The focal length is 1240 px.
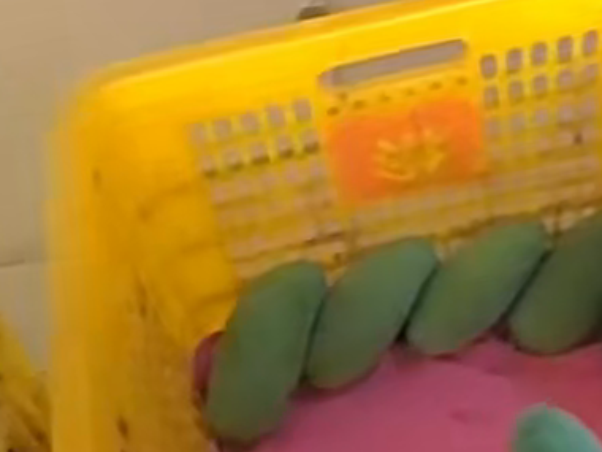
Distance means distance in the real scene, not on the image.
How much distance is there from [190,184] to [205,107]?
11.0 cm

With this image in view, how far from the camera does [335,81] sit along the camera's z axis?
77.6cm

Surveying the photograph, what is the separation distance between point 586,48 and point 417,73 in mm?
113

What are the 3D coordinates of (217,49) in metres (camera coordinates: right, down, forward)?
(-0.050, -0.106, 0.754)

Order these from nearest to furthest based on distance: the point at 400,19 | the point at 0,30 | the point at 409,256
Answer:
1. the point at 400,19
2. the point at 409,256
3. the point at 0,30

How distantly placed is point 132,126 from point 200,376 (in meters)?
0.231

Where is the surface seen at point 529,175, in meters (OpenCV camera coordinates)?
(0.164, -0.036, 0.879)

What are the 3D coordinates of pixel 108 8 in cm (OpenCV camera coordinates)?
(-23.6, -26.9, 156.2)

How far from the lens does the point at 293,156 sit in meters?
0.820

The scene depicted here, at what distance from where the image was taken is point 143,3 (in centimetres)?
155.5

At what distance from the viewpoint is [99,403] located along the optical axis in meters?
0.642

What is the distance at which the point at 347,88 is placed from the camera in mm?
781

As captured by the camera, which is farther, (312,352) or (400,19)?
(312,352)

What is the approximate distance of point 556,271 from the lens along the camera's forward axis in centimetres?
88.7

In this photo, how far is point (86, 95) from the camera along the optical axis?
2.399ft

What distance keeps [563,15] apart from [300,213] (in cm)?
23.2

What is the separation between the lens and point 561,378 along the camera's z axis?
2.896 ft

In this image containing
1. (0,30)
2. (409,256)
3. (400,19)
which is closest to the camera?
(400,19)

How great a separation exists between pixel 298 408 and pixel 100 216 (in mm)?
246

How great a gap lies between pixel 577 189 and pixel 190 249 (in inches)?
11.24

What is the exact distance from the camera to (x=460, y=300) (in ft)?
3.014

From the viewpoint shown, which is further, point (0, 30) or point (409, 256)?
point (0, 30)
